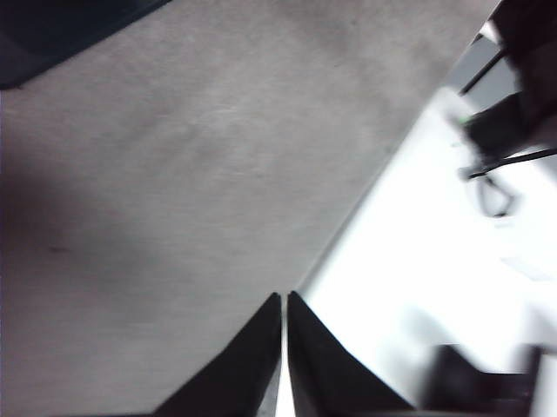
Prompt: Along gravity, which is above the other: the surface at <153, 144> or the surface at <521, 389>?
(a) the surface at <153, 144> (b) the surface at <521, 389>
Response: b

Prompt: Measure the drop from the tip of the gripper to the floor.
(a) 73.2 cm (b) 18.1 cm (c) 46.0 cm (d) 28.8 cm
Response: b

